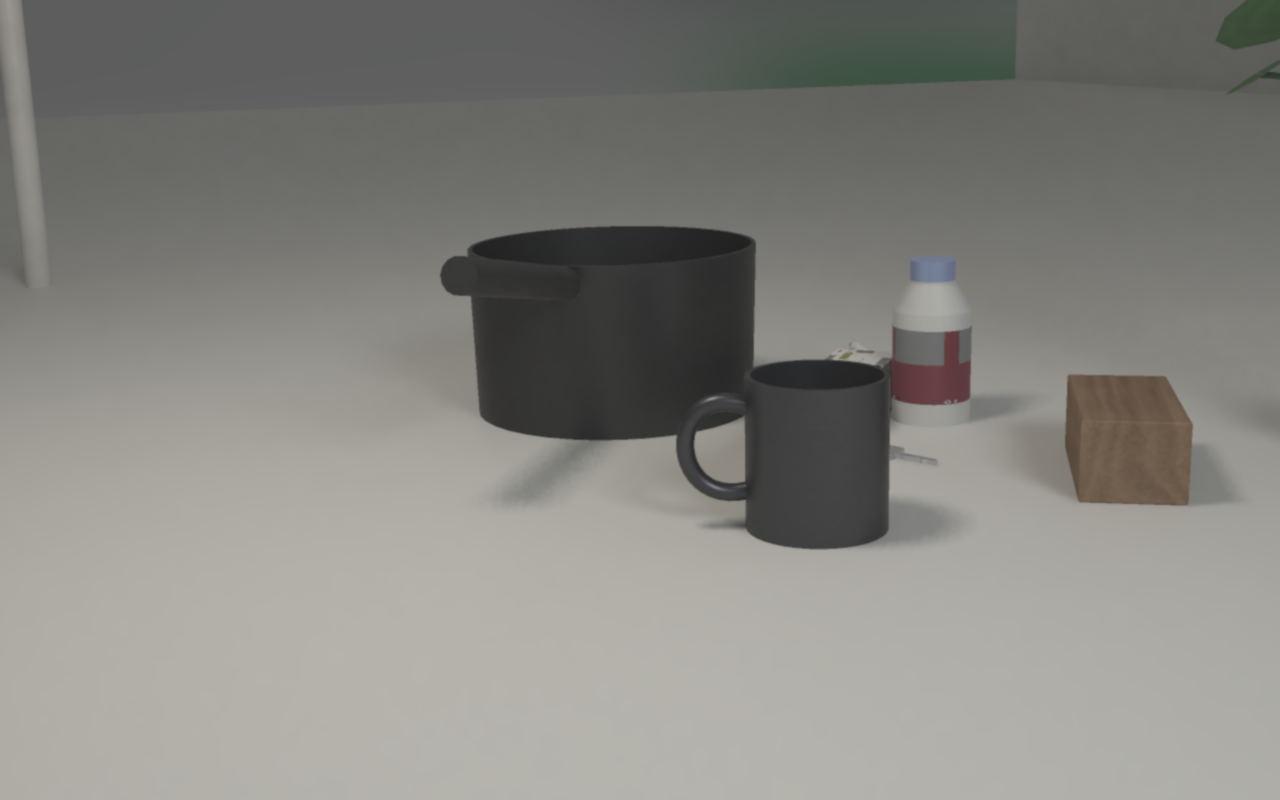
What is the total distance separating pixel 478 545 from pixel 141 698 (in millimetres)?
225

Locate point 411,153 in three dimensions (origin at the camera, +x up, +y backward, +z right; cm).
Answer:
(51.2, -337.0, -47.4)

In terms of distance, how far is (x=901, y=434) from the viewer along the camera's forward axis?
3.464ft

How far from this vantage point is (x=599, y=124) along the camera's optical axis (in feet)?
13.520

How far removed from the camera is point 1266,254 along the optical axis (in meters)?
1.762

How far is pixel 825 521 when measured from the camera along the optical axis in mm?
831

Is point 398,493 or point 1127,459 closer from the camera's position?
point 1127,459

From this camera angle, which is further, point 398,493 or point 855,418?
point 398,493

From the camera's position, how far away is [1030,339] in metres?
1.345

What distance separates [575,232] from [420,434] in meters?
0.221

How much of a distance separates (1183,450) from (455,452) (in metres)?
0.442

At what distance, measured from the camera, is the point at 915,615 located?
0.741 meters

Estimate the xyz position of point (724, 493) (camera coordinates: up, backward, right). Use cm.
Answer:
(-5.0, -86.4, 4.5)

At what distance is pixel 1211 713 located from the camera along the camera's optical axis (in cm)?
63.2

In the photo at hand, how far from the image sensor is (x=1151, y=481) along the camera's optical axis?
89.2 cm

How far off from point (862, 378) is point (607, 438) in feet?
0.768

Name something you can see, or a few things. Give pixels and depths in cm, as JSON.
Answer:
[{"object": "mug", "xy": [805, 452], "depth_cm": 82.4}, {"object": "block", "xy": [1127, 440], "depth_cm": 88.9}]

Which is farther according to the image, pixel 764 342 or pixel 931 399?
pixel 764 342
